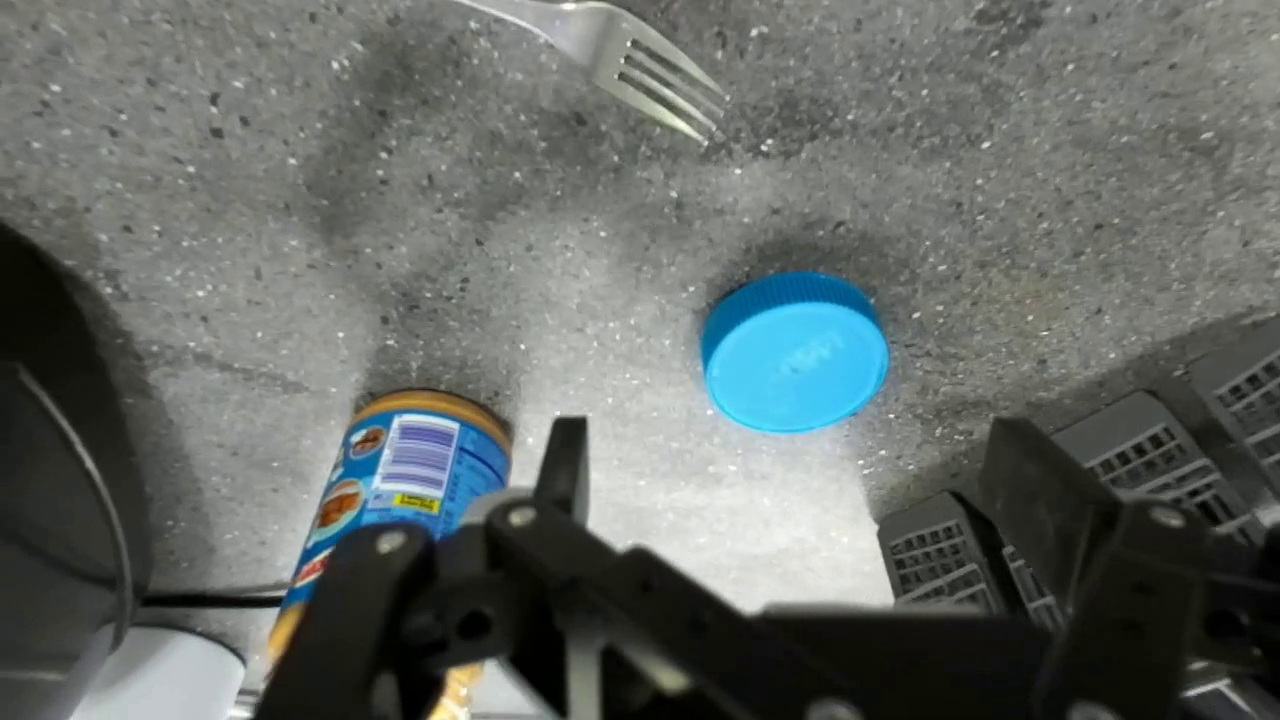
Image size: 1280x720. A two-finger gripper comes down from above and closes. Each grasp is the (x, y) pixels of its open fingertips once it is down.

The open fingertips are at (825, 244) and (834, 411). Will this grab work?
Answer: Yes

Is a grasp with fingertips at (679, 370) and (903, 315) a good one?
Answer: Yes

